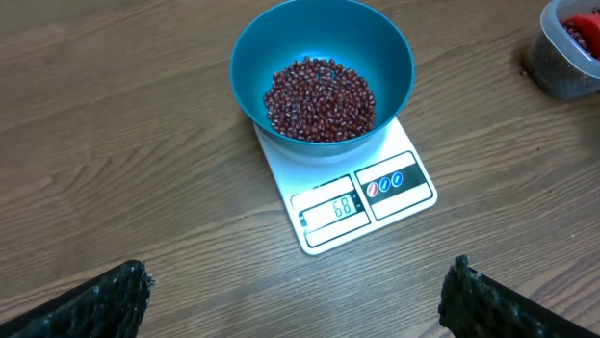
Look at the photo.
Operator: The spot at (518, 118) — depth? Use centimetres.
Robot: 37 cm.
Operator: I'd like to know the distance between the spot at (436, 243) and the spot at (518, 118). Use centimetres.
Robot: 19 cm.
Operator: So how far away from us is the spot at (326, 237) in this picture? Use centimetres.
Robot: 31 cm.
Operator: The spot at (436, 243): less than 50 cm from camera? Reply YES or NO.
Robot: YES.
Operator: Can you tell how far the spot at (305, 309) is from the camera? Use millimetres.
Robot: 301 mm.
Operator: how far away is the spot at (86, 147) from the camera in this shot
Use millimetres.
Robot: 374 mm.
